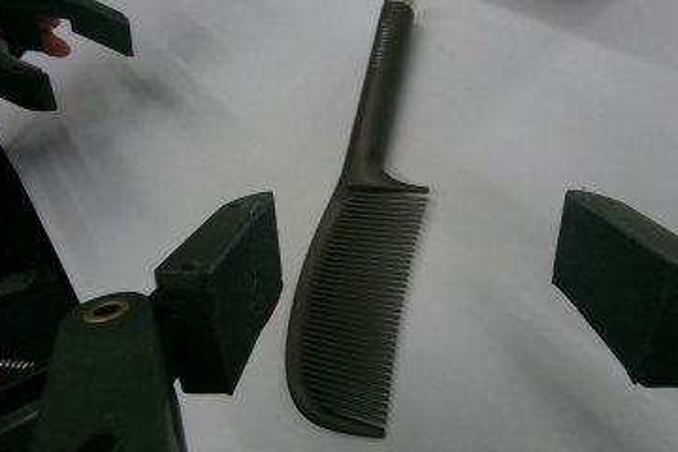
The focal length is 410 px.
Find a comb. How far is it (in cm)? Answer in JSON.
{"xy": [355, 283], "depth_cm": 17.9}
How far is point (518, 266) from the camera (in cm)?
16.3
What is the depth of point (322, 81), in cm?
24.4
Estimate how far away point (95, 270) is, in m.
0.25
